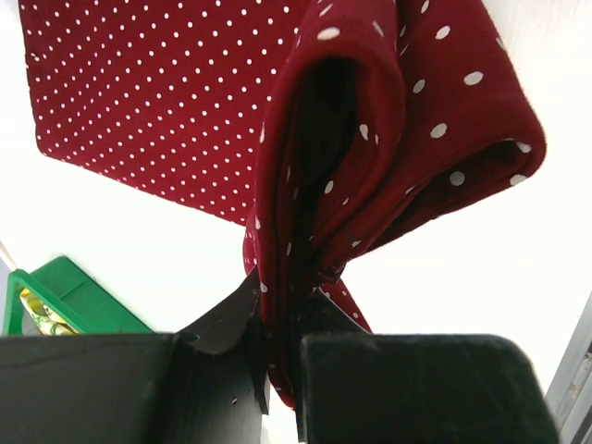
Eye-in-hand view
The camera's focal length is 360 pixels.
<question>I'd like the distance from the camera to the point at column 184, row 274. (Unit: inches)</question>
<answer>about 15.4 in</answer>
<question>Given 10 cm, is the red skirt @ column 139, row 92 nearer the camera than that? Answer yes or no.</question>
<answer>no</answer>
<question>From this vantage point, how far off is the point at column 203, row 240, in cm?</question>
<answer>about 35.0 cm</answer>
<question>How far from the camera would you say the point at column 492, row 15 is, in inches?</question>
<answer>about 7.0 in</answer>
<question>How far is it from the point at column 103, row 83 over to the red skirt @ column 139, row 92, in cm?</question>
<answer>about 3.2 cm</answer>
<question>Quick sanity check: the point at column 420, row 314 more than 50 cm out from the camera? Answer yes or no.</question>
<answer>no</answer>
